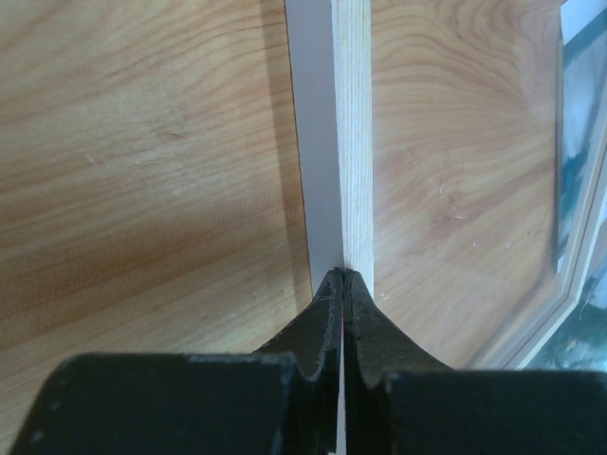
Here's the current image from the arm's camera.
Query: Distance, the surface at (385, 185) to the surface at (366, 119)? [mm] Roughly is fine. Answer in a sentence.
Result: The 3D distance between the surface at (385, 185) and the surface at (366, 119) comes to 56 mm.
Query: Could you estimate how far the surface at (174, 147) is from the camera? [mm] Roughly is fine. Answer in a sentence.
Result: The surface at (174, 147) sits 113 mm from the camera.
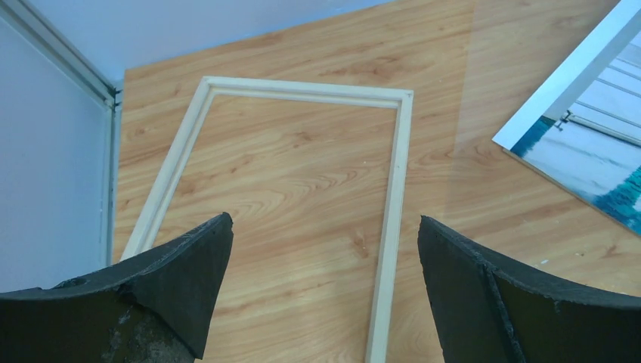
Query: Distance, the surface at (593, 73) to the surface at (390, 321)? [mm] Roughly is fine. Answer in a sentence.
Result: The 3D distance between the surface at (593, 73) and the surface at (390, 321) comes to 423 mm.
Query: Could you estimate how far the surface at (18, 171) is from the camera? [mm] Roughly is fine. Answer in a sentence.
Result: The surface at (18, 171) sits 388 mm from the camera.
